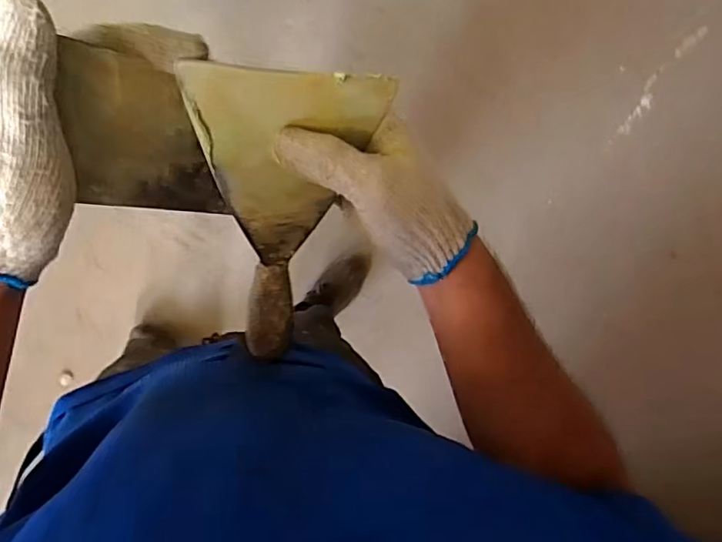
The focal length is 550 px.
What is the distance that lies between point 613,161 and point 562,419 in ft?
3.861

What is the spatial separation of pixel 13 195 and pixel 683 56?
1.708 metres

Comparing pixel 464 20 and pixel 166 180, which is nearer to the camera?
pixel 166 180

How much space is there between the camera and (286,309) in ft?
1.208

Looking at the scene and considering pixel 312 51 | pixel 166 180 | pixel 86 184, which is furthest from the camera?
pixel 312 51

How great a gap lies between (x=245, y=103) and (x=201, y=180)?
0.052 m

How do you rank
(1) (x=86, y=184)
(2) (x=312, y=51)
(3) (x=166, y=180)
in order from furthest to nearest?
(2) (x=312, y=51) > (3) (x=166, y=180) > (1) (x=86, y=184)

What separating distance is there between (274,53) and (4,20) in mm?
1217

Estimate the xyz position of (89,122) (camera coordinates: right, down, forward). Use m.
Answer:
(-0.126, -0.069, 0.256)

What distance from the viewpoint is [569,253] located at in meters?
1.428

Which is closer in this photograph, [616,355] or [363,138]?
[363,138]

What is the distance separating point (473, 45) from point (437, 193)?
1.230m

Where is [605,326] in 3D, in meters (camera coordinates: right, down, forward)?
(0.644, 0.145, 1.450)

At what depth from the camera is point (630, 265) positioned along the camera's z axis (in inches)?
53.48

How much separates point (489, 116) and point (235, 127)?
1.237 metres

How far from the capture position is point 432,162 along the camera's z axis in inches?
55.74

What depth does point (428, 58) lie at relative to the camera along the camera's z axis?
1.391m

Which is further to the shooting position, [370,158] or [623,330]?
[623,330]

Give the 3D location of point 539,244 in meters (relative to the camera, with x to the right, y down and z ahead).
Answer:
(0.470, -0.070, 1.452)

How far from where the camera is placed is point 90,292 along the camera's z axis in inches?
53.63

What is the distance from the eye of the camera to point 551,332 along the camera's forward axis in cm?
152.2

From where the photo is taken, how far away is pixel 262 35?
1.333 meters

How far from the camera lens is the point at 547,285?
149.1cm
